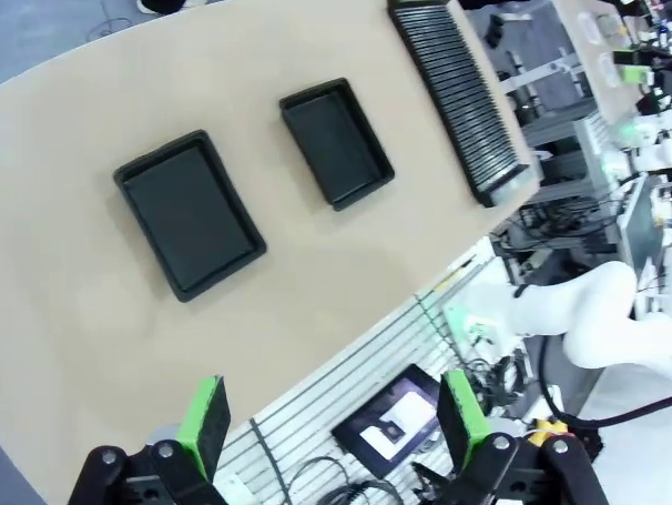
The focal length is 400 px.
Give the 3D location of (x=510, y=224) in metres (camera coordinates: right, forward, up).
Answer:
(0.950, 2.036, 0.153)

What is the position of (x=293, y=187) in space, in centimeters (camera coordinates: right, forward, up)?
(-6.4, 59.4, 9.8)

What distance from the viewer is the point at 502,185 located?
2.540 ft

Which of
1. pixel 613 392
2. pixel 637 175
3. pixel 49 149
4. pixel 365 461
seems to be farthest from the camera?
pixel 613 392

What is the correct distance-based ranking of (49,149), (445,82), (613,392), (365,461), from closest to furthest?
(49,149) → (365,461) → (445,82) → (613,392)

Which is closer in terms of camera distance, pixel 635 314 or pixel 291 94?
pixel 291 94

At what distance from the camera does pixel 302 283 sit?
0.593m

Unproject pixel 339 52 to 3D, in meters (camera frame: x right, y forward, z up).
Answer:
(0.007, 0.649, 0.353)

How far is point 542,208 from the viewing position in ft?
6.313

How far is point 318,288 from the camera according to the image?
0.607m

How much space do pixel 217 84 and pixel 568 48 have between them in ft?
12.607

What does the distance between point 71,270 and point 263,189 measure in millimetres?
292

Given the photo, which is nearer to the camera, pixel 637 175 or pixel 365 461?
pixel 365 461

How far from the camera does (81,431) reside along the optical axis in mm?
417

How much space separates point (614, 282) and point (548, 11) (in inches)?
141.25

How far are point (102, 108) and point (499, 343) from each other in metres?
0.950

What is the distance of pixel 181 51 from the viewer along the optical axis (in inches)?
20.14

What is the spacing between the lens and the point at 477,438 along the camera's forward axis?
0.096m

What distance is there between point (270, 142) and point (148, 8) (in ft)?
4.022

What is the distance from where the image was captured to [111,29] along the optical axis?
119.6 cm

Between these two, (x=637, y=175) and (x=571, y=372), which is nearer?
(x=637, y=175)

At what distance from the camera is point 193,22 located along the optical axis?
52.0 cm

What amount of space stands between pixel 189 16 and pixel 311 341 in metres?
0.543
